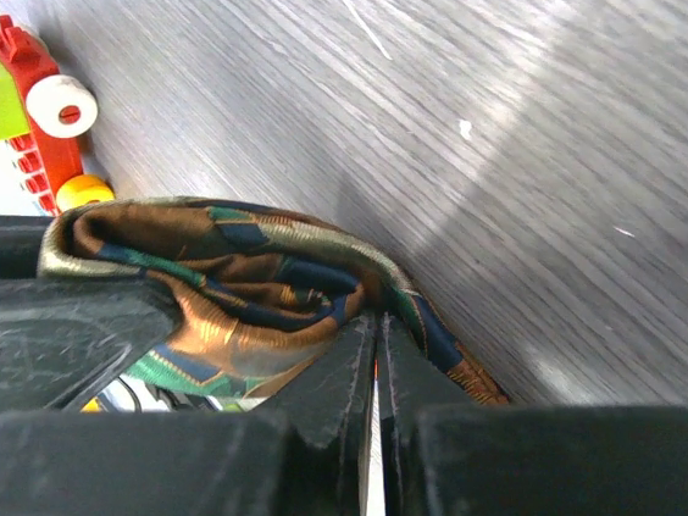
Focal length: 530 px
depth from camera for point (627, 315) around 96 mm
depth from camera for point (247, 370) around 129 mm
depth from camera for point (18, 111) around 252 mm
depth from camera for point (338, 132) around 136 mm
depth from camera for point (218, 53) around 161 mm
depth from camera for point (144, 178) around 261 mm
